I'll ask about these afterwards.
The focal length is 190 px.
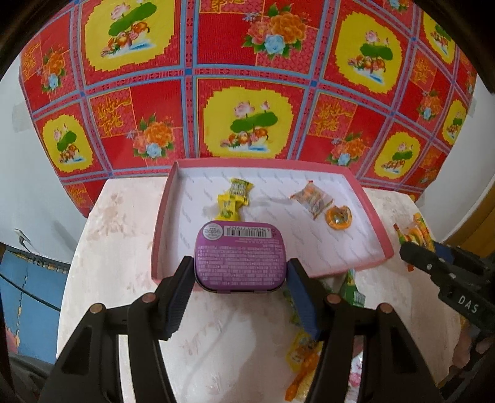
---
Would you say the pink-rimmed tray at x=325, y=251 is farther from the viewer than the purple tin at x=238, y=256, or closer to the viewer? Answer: farther
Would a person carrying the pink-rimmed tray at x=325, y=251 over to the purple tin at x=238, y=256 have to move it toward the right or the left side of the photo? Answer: left
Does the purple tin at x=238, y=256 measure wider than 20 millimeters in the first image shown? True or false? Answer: true
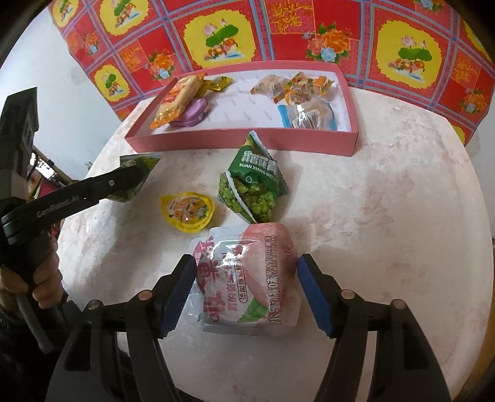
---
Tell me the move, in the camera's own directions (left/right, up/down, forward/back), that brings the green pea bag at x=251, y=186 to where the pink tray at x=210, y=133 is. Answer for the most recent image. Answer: left 40 millimeters, then up 59 millimeters, then forward 45 millimeters
